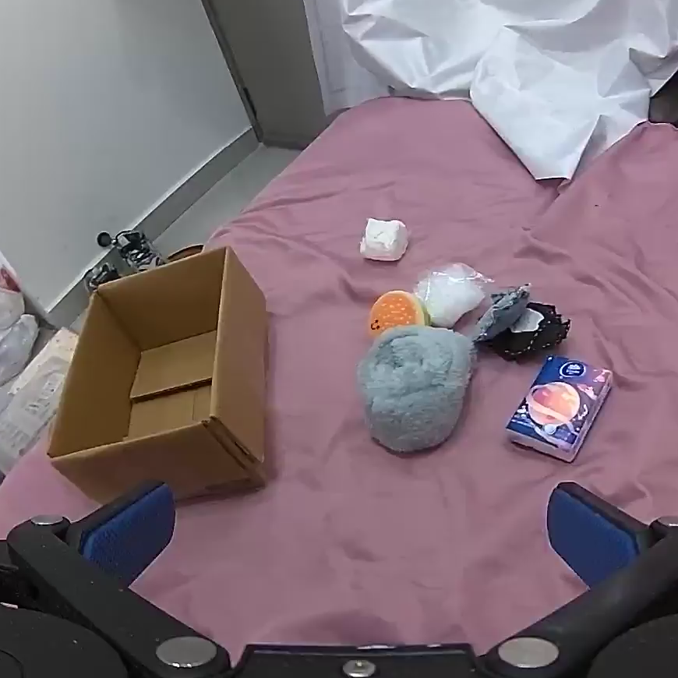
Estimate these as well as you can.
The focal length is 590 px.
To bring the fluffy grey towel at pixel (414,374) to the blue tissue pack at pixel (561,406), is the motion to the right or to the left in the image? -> Right
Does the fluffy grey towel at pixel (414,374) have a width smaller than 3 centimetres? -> Nope
